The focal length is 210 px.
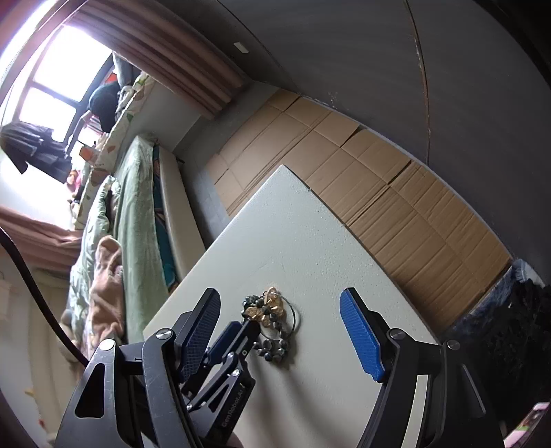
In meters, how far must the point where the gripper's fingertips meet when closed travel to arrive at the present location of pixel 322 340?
0.08

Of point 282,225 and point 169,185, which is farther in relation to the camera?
point 169,185

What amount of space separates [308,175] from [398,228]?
1.285ft

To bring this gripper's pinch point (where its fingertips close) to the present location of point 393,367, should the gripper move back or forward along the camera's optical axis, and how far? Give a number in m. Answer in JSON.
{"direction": "back", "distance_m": 0.074}

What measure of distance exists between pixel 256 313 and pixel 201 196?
109.7 centimetres

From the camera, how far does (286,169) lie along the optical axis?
9.44 inches

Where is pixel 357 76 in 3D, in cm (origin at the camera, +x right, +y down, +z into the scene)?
(22.4, -45.9, 44.5)

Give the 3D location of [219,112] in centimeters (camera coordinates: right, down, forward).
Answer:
(-45.2, -95.4, 136.5)

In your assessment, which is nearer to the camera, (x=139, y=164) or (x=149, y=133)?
(x=139, y=164)

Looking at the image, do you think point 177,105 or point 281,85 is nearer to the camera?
point 281,85

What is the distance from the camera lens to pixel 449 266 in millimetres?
431

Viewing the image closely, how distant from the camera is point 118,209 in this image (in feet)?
2.37

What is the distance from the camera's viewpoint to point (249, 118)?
113.3cm

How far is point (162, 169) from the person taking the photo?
1.04m

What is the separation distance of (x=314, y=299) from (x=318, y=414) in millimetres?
119

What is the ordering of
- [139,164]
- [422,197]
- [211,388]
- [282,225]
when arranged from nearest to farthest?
[211,388]
[282,225]
[422,197]
[139,164]

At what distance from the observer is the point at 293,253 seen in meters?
0.21

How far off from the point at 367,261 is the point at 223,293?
175mm

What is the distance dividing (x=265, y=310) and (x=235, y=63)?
1658 millimetres

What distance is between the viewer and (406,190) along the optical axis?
552mm

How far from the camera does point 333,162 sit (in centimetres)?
73.0

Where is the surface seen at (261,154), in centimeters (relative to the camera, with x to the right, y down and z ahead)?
(-8.3, -40.3, 96.8)

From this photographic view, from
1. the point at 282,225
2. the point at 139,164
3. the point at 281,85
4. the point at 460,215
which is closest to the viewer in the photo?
the point at 282,225

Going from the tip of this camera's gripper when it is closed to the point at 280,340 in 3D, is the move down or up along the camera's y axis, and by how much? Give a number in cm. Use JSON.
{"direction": "down", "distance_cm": 6.2}

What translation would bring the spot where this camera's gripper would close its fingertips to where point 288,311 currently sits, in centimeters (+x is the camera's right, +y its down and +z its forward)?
(0.9, 3.5, 6.7)

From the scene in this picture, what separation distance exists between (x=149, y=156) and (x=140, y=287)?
917 mm

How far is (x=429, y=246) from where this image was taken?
1.569ft
